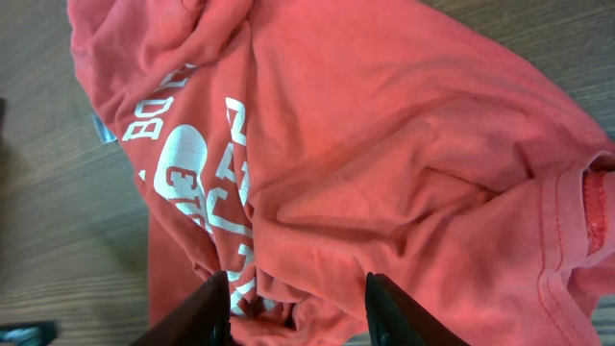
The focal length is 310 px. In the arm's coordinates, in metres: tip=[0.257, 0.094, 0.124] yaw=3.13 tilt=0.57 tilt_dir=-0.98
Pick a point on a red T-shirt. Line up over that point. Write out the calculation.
Red T-shirt: pixel (353, 144)
Spot straight below the gripper: (368, 229)
Gap right in the image ~ -0.012 m
Gap up in the image ~ 0.060 m
Image right, in the arm's axes = (cos(yaw), sin(yaw)) = (cos(3.13), sin(3.13)) = (-1.000, 0.012)
Image up, in the arm's axes = (-sin(yaw), cos(yaw)) = (-0.012, -1.000)
Move = gap right * image right + gap up * image up = -0.012 * (-1.000, 0.012) + 0.060 * (-0.012, -1.000) = (0.011, -0.060) m
Target = tip + move = (0.257, 0.094) + (0.011, -0.060) = (0.268, 0.034) m
Length of the move = sqrt(0.011**2 + (-0.060)**2) = 0.061 m
Lined up to begin with (within 0.02 m)? 0.061 >= 0.02, so no
